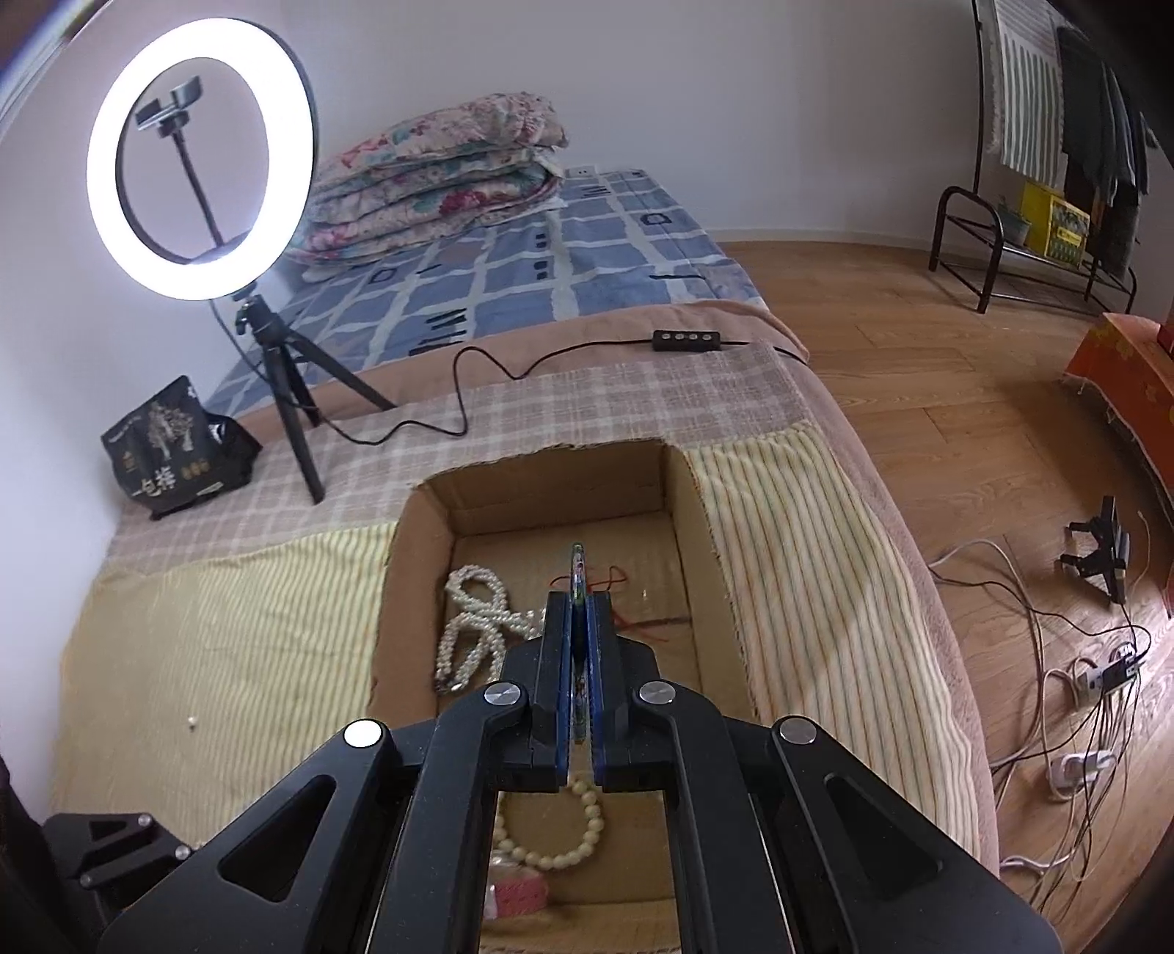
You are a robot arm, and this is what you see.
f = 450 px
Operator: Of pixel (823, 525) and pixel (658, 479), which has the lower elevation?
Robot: pixel (823, 525)
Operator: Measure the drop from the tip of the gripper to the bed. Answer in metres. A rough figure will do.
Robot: 0.13
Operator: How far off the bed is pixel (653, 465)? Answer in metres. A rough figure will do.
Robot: 0.04
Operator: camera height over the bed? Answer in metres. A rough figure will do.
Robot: 0.25
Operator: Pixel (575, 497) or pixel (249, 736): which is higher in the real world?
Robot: pixel (575, 497)
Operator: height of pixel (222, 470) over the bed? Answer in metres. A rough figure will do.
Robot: 0.03
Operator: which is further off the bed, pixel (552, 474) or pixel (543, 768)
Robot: pixel (543, 768)
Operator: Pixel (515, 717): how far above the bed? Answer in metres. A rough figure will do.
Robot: 0.17
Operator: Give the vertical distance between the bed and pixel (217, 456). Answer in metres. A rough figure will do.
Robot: 0.05
